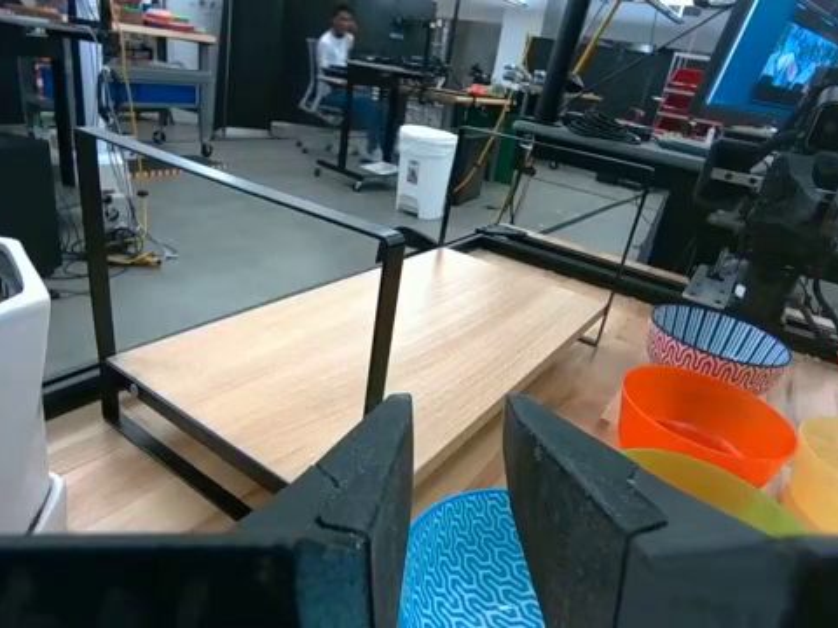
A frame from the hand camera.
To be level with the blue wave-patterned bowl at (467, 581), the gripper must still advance 9.5 centimetres.
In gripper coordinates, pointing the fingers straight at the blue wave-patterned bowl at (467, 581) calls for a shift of 1.5 centimetres to the right and 13.5 centimetres down.
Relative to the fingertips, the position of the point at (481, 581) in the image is lower.
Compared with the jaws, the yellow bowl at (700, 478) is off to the right.
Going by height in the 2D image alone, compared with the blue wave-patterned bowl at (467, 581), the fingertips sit higher.
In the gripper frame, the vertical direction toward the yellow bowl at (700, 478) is down.
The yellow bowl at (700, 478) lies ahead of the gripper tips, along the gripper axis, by 18.4 centimetres.
